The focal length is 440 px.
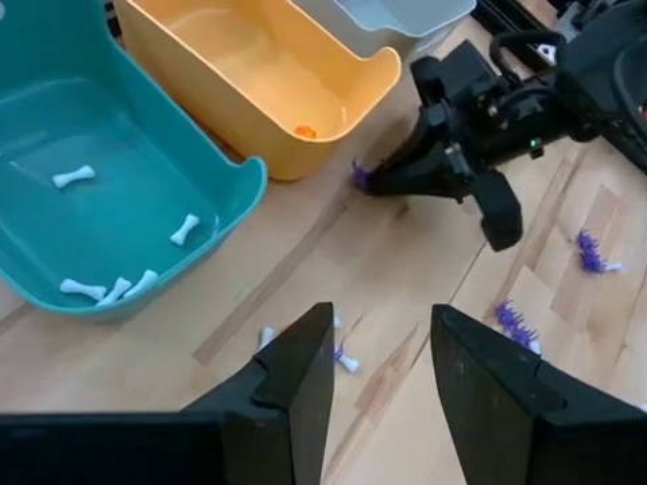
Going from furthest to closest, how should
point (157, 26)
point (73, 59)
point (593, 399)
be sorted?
point (73, 59) → point (157, 26) → point (593, 399)

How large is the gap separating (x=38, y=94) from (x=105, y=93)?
43mm

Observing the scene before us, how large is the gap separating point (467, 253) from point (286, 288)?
0.587ft

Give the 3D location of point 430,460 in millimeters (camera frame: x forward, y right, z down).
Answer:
(313, 79, 159)

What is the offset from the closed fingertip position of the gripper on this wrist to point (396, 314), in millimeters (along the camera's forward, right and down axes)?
(243, 44, 38)

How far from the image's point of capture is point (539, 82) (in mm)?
326

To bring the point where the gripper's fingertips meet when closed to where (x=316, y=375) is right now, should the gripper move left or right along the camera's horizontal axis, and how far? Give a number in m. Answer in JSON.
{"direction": "left", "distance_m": 0.017}

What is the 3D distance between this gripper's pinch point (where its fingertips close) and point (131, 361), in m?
0.222

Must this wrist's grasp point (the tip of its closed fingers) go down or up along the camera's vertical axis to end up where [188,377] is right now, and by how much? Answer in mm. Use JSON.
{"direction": "down", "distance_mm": 67}

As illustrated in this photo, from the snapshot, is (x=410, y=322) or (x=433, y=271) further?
(x=433, y=271)

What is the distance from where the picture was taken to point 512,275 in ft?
1.348

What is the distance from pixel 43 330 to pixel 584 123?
0.393m

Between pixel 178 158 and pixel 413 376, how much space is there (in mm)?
242

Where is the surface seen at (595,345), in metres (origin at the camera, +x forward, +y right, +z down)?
(0.410, 0.265, 0.101)

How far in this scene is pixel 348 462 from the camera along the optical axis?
0.964 ft

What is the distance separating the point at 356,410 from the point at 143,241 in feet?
0.623

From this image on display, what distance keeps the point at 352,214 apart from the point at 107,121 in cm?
20.2

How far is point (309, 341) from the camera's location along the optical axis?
82 mm

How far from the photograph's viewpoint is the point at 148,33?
0.978ft

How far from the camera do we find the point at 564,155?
0.516 metres

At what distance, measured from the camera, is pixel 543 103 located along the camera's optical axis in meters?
0.318

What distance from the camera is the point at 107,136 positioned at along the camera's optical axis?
32.7 cm

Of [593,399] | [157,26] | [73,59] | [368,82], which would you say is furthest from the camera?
[368,82]

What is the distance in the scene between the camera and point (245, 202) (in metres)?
0.272

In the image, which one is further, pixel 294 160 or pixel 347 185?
pixel 347 185

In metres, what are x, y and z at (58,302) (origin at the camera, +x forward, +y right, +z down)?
(0.268, -0.159, 0.036)

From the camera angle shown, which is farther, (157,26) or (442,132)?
(442,132)
